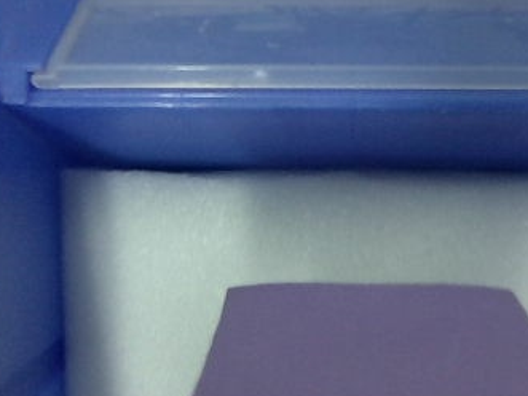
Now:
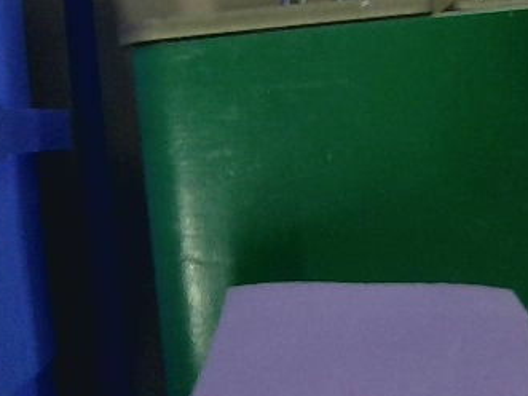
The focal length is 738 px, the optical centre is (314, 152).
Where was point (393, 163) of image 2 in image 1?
out of view
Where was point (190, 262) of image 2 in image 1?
out of view
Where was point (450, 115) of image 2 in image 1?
out of view
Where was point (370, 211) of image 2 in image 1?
out of view
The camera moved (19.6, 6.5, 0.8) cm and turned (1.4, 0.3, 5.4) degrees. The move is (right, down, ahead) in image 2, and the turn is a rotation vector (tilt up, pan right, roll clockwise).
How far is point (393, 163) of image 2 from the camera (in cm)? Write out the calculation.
Same point in image 1: out of view, so can't triangulate
Depth by eye ≈ 18.9 cm
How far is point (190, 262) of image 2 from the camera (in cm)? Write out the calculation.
Same point in image 1: out of view, so can't triangulate
Depth by eye ≈ 19.1 cm
